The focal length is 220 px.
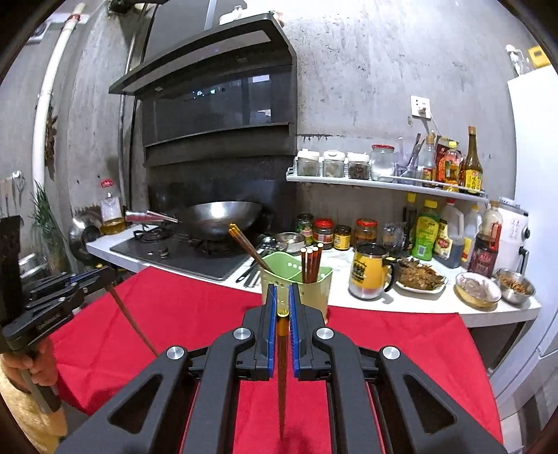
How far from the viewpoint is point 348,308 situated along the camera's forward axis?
485 millimetres

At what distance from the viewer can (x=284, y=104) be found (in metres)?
0.720

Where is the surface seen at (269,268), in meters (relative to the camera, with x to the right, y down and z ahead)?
(-0.025, 0.064, 0.466)

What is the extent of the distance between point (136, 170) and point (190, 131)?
1.892 ft

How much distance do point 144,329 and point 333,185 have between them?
80.1 centimetres

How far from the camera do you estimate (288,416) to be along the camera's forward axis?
9.33 inches

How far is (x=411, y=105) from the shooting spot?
2.005 feet

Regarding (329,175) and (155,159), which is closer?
(329,175)

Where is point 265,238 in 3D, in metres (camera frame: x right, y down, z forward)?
(-0.067, -0.003, 0.882)

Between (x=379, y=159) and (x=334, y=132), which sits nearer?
(x=379, y=159)

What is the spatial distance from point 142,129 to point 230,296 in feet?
3.642

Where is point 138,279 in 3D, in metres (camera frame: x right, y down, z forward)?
(-0.465, 0.132, 0.582)

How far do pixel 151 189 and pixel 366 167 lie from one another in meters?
1.177

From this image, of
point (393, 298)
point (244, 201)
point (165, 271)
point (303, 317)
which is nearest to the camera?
point (303, 317)

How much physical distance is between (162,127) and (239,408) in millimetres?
1210

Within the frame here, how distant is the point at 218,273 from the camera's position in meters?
0.641

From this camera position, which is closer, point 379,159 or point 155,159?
point 379,159

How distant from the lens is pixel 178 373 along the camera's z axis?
5.1cm

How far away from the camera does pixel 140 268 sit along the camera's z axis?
71.4cm

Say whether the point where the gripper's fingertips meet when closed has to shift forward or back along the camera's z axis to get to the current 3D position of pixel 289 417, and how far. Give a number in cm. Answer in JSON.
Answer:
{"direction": "forward", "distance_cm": 10.5}

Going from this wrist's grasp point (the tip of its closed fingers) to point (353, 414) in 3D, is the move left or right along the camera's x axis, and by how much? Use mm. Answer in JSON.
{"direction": "right", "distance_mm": 17}

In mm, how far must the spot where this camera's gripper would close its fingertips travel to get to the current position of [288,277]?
362

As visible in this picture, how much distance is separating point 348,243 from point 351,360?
0.816 m

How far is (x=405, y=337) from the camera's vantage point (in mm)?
369

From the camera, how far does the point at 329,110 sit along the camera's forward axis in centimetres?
72.9

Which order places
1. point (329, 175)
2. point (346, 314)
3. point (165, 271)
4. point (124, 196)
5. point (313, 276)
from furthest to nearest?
point (124, 196), point (329, 175), point (165, 271), point (346, 314), point (313, 276)

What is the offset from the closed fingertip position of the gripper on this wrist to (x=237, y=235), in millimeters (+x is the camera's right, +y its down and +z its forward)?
(-79, -42, 245)
